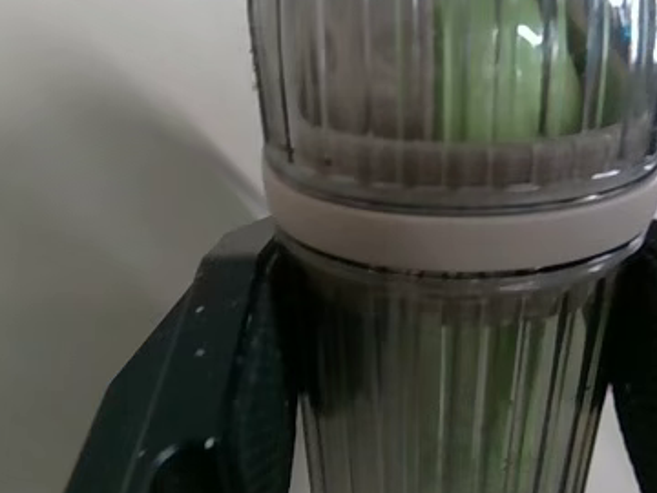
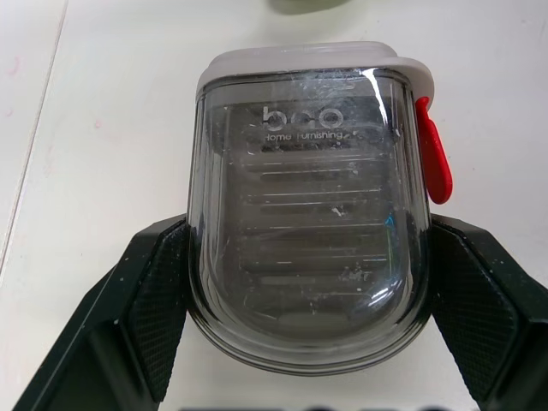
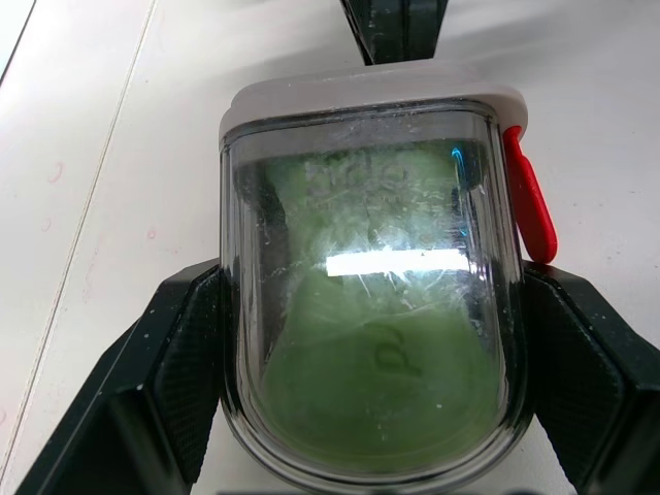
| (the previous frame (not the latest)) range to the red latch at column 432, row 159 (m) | 0.096 |
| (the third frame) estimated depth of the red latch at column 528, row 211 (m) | 0.087 |
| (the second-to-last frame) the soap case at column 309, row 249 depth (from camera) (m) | 0.082 |
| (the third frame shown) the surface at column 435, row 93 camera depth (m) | 0.082 |
